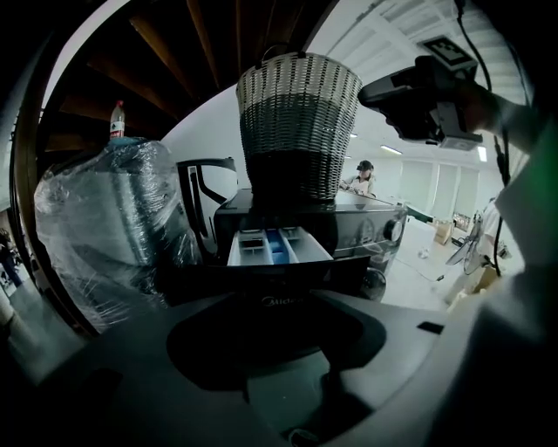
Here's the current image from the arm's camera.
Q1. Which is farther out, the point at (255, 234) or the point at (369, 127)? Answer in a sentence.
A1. Of the point at (255, 234) and the point at (369, 127), the more distant from the viewpoint is the point at (369, 127).

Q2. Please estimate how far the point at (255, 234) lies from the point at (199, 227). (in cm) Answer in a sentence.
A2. A string stretched from the point at (255, 234) to the point at (199, 227) would measure 106.7 centimeters.

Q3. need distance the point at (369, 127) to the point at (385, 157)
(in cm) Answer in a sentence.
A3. Between the point at (369, 127) and the point at (385, 157), the distance is 226.3 centimeters.

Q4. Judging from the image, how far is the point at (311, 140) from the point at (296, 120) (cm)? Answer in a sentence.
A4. The point at (311, 140) and the point at (296, 120) sit about 6.9 centimeters from each other.

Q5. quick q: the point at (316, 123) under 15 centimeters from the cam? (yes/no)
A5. no

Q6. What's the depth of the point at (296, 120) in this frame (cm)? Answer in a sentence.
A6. The depth of the point at (296, 120) is 28.8 centimeters.

